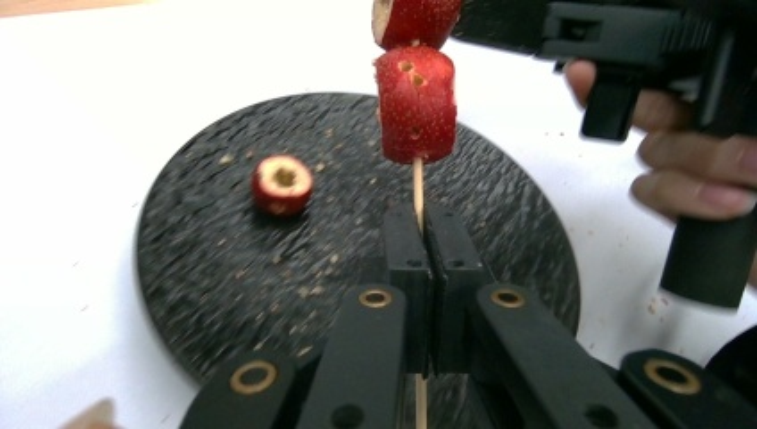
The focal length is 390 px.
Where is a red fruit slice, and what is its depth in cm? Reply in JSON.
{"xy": [413, 67], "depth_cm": 8.8}
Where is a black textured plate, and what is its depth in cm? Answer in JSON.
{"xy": [249, 274], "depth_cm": 16.8}
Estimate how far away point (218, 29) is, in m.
0.322
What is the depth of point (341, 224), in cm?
20.1
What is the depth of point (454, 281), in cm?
7.6
